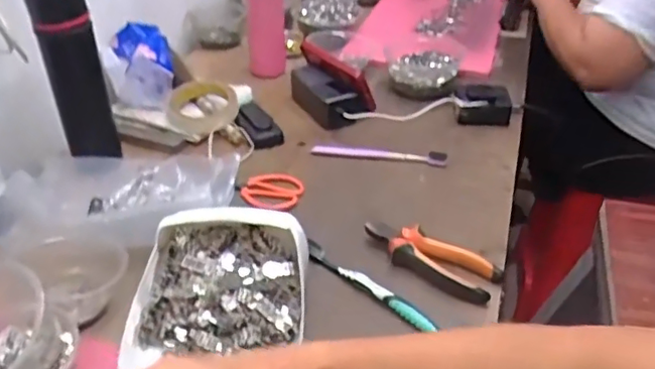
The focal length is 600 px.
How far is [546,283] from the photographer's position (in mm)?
1460

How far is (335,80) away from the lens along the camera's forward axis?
0.923 m

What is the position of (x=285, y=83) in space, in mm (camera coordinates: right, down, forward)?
(-71, -172, 1018)

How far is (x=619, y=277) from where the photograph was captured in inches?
25.84

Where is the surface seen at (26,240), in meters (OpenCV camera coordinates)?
(-0.315, 0.059, 0.628)

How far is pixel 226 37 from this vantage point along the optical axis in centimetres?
115.3

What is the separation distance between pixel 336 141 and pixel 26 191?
394 millimetres

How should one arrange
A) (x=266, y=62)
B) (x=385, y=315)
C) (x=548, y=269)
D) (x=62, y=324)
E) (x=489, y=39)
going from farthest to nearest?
(x=548, y=269) > (x=489, y=39) > (x=266, y=62) > (x=385, y=315) > (x=62, y=324)

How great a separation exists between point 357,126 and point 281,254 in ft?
1.023

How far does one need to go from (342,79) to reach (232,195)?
0.276 m

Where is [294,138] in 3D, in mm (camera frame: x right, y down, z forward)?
(-47, -66, 858)

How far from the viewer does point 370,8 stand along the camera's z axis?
1362 millimetres

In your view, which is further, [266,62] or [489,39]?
[489,39]

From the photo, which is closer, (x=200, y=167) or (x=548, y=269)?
(x=200, y=167)

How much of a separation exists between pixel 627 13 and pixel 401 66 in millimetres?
371

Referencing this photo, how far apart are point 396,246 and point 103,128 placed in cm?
41.4

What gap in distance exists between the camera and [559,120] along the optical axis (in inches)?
44.53

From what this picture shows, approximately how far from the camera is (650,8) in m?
0.940

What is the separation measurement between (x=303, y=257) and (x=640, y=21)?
73.4cm

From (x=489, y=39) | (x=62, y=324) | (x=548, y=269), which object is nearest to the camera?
(x=62, y=324)

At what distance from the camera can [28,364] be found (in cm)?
46.6

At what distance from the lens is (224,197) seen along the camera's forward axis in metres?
0.744

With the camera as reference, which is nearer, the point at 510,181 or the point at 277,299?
the point at 277,299
